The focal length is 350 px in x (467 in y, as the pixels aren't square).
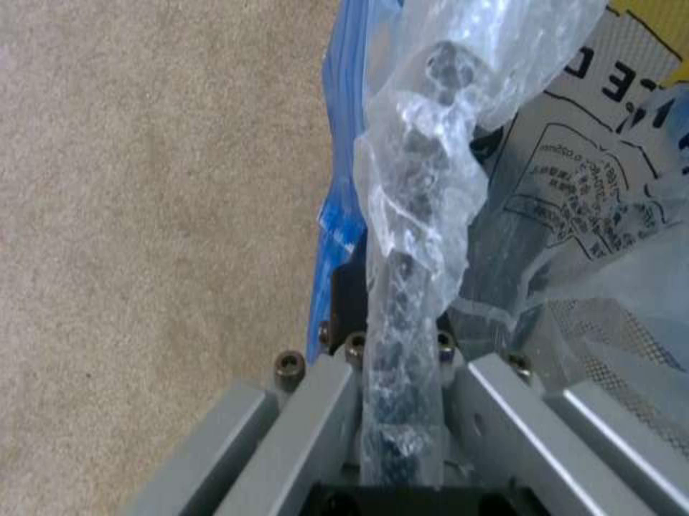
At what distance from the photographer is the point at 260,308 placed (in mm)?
356

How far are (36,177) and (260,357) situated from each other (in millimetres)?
279

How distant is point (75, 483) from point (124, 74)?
328mm

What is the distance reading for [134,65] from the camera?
0.361 meters

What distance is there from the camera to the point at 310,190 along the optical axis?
353 millimetres

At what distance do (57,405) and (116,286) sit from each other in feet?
0.380

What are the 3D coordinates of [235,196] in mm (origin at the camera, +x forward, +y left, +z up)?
(356, 111, 49)

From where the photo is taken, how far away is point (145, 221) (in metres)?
0.361

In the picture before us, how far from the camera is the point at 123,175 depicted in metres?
0.362

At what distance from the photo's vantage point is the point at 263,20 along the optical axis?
1.155 feet

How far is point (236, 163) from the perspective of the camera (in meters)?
0.355

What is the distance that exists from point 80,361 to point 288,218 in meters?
0.249

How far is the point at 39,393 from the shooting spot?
1.207 feet

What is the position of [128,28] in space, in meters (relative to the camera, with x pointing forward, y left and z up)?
(0.361, 0.225, 0.182)
